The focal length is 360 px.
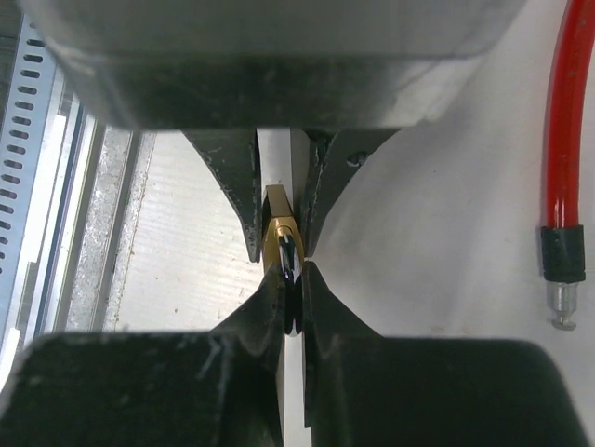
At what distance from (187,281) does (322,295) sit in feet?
0.463

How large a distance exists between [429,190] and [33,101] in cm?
27.3

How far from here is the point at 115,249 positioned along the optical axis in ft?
0.777

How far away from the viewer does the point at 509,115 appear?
17.9cm

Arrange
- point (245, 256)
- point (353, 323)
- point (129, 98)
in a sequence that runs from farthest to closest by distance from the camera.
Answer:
1. point (245, 256)
2. point (353, 323)
3. point (129, 98)

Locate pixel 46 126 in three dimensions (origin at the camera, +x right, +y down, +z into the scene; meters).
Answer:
(-0.176, -0.070, 0.250)

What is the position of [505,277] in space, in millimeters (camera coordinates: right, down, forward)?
(103, 25, 179)

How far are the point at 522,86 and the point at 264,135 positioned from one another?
136mm

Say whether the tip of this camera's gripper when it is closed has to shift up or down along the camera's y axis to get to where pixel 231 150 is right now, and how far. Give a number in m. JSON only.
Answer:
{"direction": "up", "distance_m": 0.041}

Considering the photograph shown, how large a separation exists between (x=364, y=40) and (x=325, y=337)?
2.20 inches

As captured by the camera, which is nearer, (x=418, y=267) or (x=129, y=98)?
(x=129, y=98)

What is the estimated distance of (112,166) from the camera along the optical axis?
0.781 ft

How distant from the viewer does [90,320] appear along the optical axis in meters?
0.243

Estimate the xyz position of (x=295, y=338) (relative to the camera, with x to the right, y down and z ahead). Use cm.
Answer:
(-0.2, 6.4, 20.5)

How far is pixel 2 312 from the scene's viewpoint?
260 mm

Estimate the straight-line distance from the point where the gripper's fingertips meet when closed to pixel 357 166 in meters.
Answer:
0.050

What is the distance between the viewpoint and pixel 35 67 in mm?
253

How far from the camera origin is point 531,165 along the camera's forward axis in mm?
176

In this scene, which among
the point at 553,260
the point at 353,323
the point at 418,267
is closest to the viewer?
the point at 353,323

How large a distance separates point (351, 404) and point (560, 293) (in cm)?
17.7

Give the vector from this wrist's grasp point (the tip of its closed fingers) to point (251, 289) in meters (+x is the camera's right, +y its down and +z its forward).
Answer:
(-0.026, 0.019, 0.062)

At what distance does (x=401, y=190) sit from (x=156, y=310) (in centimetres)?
16.5

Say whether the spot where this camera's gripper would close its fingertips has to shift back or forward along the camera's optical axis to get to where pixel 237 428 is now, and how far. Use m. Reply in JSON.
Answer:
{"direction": "back", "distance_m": 0.109}

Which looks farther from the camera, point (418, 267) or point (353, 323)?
point (418, 267)

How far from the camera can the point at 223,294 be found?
0.708ft

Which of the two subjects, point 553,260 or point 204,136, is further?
point 553,260

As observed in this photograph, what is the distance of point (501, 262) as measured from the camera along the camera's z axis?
7.07 inches
